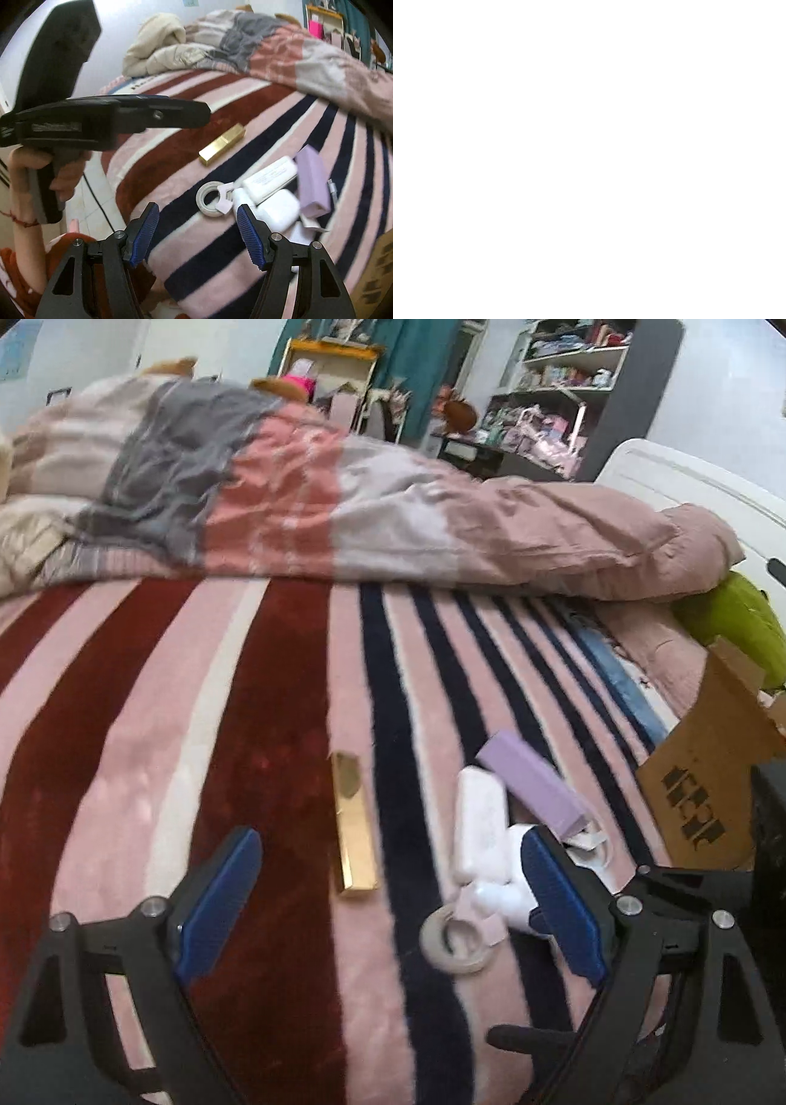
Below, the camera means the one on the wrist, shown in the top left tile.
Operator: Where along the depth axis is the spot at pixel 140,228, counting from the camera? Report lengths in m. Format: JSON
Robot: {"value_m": 0.083}
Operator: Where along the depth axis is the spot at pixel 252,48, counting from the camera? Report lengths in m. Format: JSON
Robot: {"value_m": 0.358}
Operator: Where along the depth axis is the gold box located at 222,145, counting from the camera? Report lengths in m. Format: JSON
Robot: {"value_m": 0.209}
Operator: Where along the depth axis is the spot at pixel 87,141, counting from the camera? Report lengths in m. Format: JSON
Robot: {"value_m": 0.066}
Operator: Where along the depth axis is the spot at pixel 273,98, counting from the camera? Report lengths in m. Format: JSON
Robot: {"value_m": 0.297}
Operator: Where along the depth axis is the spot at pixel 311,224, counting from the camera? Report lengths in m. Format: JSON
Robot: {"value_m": 0.114}
